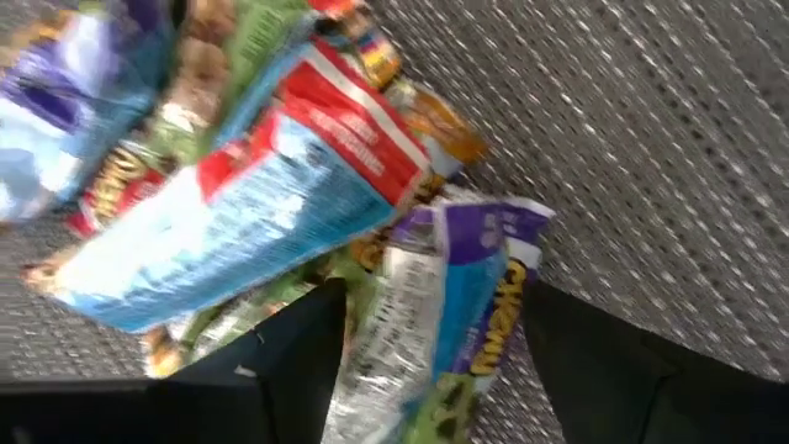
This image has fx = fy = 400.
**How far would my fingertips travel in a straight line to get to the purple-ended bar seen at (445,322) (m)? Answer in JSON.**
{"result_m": 0.016}

